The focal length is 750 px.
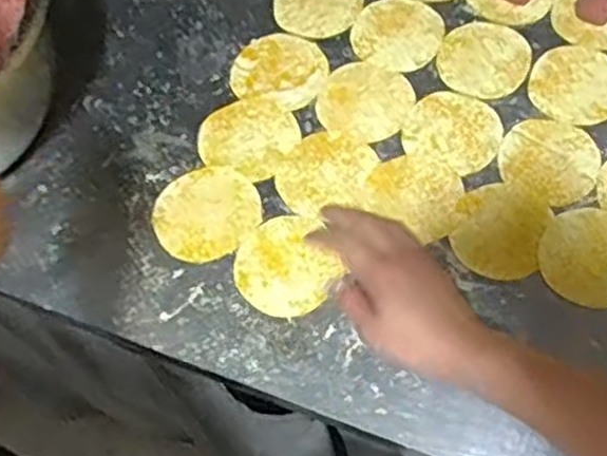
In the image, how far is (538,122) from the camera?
62.8 centimetres

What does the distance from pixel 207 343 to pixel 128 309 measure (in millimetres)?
68

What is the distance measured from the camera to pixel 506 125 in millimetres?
635

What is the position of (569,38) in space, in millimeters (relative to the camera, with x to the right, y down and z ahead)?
(244, -175, 665)

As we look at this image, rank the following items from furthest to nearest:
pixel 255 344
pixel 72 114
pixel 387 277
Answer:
pixel 72 114, pixel 255 344, pixel 387 277

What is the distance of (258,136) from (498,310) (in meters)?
0.255

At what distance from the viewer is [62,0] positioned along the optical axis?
2.481ft

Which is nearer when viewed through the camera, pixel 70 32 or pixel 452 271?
pixel 452 271

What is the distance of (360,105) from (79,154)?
0.788 ft

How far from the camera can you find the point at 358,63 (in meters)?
0.680

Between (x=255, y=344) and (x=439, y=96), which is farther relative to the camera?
(x=439, y=96)

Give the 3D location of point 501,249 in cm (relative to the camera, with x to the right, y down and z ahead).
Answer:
(15.7, 1.7, 58.1)

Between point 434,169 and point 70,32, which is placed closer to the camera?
point 434,169

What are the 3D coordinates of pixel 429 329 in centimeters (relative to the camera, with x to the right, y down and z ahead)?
(7.8, 6.3, 46.2)

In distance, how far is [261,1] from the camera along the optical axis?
0.737 meters

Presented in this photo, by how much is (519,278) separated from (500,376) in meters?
0.145

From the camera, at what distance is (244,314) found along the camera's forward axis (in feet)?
1.931

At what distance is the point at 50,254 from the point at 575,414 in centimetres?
42.3

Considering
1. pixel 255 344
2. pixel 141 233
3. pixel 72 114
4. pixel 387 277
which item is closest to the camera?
pixel 387 277

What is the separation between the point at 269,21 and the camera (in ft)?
2.372

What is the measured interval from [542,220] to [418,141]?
4.92 inches

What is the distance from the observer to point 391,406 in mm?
537

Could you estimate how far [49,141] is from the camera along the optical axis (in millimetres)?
688
